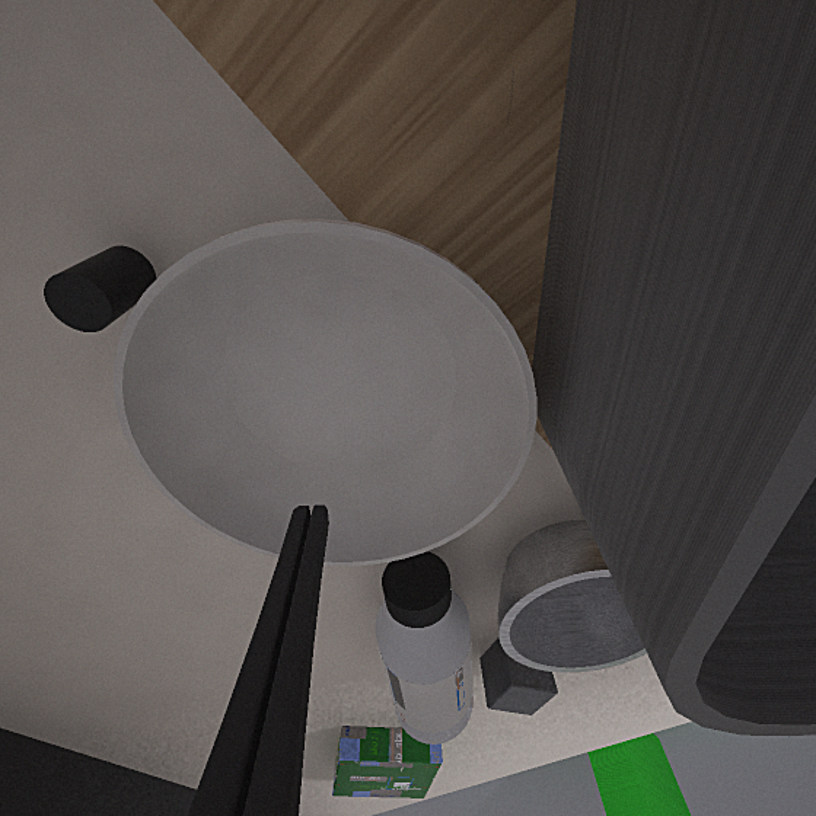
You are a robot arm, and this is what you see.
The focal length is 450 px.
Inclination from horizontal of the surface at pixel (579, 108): 90°
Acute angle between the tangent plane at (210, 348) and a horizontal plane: 39°
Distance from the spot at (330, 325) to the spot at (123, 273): 59 millimetres
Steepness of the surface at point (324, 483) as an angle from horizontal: 39°
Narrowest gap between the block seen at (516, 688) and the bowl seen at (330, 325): 130 millimetres
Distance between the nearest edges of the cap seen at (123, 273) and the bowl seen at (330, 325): 8 millimetres
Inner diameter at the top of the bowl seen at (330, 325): 117 millimetres
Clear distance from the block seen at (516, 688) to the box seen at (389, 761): 103 millimetres
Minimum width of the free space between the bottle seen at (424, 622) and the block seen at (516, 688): 8 millimetres
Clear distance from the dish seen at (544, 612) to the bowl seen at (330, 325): 49 millimetres
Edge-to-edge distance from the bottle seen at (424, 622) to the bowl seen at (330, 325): 31 millimetres
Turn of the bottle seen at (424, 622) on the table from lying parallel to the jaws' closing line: 85°
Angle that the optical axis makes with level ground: 56°
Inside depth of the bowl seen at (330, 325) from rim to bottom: 29 millimetres
